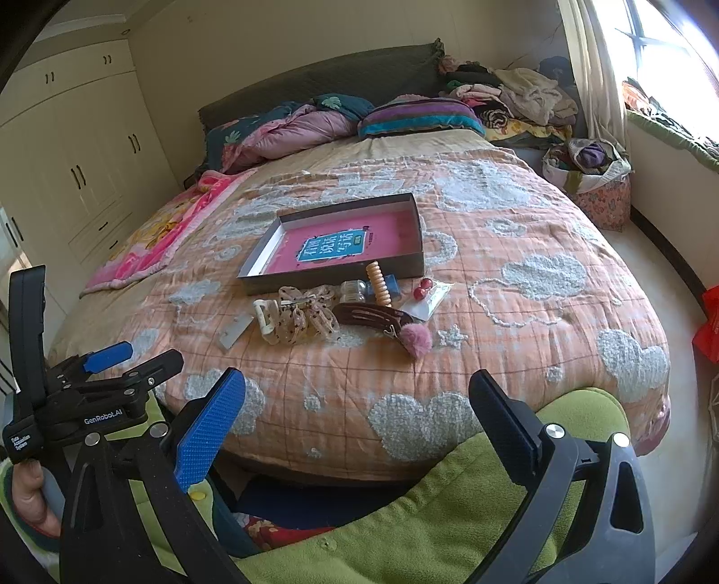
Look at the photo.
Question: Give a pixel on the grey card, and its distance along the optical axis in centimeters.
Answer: x=233, y=334, 38 centimeters

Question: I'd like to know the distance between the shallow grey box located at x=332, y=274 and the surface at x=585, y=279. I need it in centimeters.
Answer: The segment joining the shallow grey box located at x=332, y=274 and the surface at x=585, y=279 has a length of 39 centimeters.

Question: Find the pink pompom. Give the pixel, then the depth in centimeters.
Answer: x=415, y=341, 29 centimeters

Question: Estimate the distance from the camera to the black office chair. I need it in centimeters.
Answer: The camera can't see the black office chair from here.

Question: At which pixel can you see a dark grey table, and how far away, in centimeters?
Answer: I can't tell, because I don't see any dark grey table.

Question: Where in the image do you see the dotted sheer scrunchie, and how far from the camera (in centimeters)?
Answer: x=305, y=314, 35 centimeters

